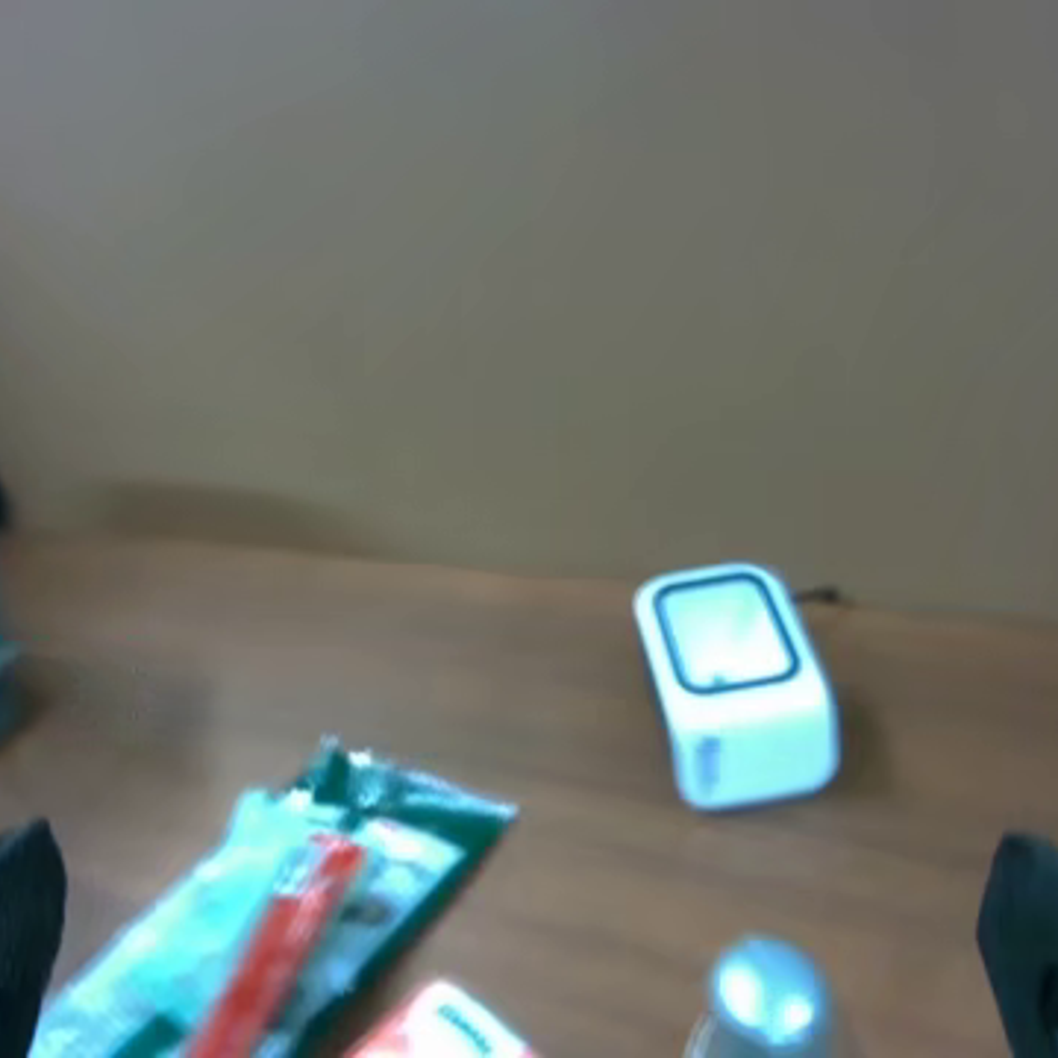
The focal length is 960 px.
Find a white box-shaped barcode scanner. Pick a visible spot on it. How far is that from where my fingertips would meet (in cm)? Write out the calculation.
Where the fingertips would meet: at (520, 877), depth ≈ 9.5 cm
White box-shaped barcode scanner: at (745, 695), depth ≈ 52.5 cm
Ahead = object depth - fingertip depth = 52.5 - 9.5 = 43.0 cm
Right of the fingertips ≈ 12.3 cm
Down from the fingertips ≈ 5.8 cm
Total distance = √(ahead² + right² + down²) = √(43.0² + 12.3² + 5.8²) = 45.1 cm
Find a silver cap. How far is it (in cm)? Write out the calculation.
Position in the image: (771, 997)
Opposite edges: (709, 996), (827, 996)
Size in the image = 827 - 709 = 118 px
Physical size ≈ 3.1 cm
Depth = focal length × physical size / size in the image = 960 × 3.1 / 118 = 25.2 cm
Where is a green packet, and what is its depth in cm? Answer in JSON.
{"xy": [424, 824], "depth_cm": 54.2}
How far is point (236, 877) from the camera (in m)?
0.48
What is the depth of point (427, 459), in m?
0.80
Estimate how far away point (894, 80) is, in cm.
53.5
